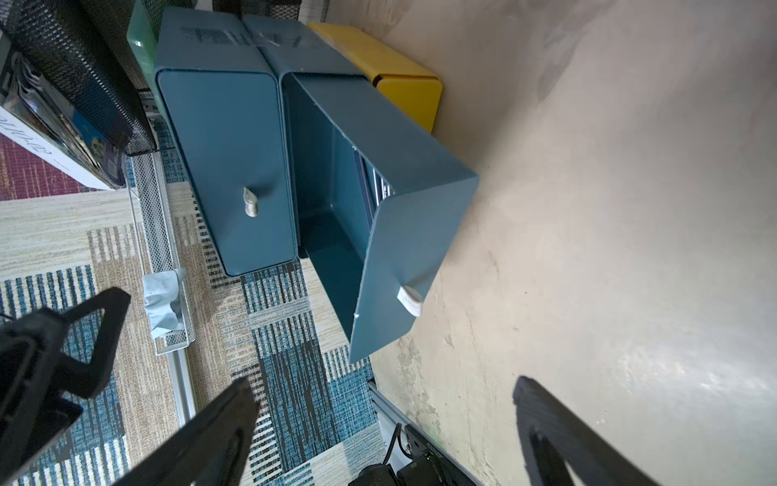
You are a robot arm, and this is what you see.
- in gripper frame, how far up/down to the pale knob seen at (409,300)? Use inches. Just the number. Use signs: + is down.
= 1.3
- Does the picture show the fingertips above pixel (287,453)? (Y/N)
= Y
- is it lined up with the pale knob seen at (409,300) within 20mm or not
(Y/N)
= N
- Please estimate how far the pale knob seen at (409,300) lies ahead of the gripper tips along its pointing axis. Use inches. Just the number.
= 3.6
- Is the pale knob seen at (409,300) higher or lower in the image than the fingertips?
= higher
